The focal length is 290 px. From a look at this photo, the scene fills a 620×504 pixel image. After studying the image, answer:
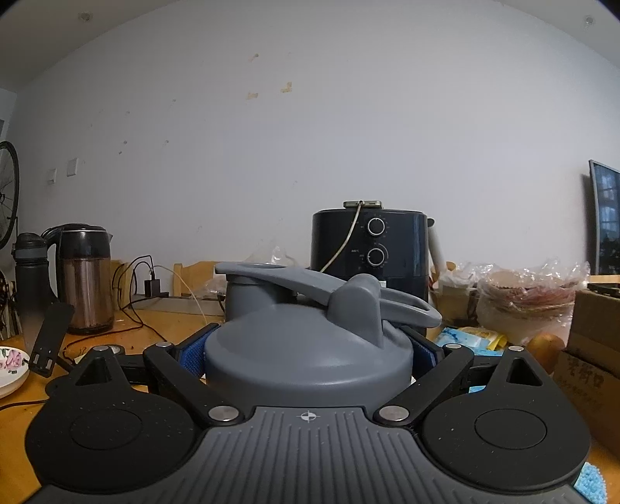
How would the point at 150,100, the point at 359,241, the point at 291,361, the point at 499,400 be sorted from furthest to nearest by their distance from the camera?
1. the point at 150,100
2. the point at 359,241
3. the point at 291,361
4. the point at 499,400

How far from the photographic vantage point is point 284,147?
1.01m

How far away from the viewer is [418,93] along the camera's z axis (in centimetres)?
94.3

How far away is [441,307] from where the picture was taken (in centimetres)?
71.4

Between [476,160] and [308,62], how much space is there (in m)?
0.78

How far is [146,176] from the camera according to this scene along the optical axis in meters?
1.08

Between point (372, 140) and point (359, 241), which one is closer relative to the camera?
point (359, 241)

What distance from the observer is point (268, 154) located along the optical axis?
1.02 m

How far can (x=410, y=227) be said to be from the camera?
568 mm

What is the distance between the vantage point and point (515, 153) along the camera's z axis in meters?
0.91

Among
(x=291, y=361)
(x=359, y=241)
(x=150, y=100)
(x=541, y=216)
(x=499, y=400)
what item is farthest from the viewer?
(x=150, y=100)

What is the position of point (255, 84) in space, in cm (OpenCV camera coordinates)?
(-20.9, -72.2, 101.0)

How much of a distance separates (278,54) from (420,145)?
704mm

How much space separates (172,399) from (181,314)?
86.3cm

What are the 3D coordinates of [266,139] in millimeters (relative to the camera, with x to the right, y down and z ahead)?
(-154, -461, 1019)

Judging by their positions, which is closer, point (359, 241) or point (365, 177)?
point (359, 241)

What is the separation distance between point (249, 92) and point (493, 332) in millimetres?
1159

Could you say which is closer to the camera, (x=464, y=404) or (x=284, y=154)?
(x=464, y=404)

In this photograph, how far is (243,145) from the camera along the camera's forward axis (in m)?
1.03

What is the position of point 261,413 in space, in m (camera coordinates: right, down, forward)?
(-0.011, 0.036, 0.062)

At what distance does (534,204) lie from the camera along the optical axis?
912 mm

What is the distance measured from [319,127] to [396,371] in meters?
1.05

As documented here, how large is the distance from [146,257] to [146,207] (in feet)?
0.70
